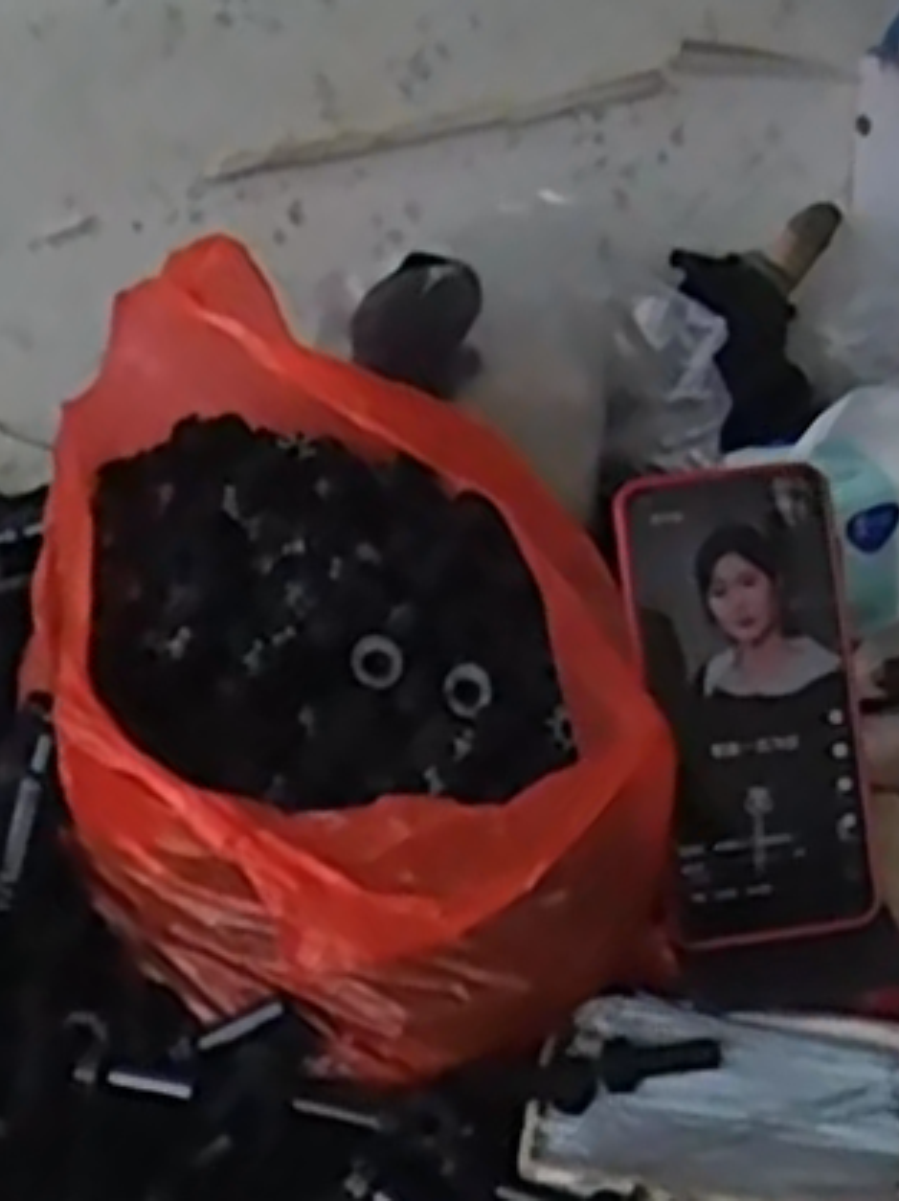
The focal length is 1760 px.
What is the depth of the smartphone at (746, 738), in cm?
61.4
